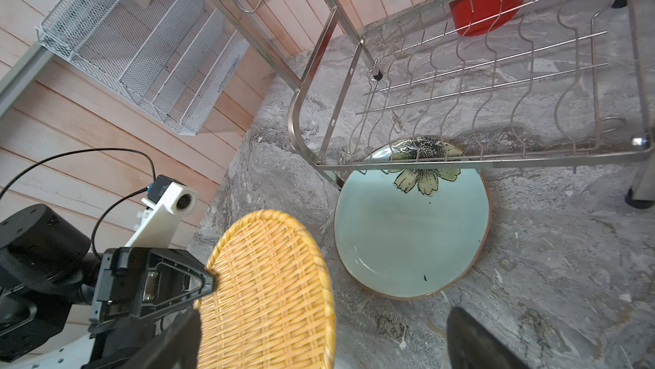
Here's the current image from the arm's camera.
Looking at the image, is the dish rack @ (487,73) situated on the gripper's left or right?
right
What's the distance from my viewpoint to the dish rack @ (487,73), in centimeters?
35.1
Where does the yellow woven plate @ (268,308) sit laterally compared with the fingertips, in centimeters? Use signs: + is right.
-4.5
The dish rack @ (487,73): does the gripper go up or down in its camera picture to point straight at it?
up
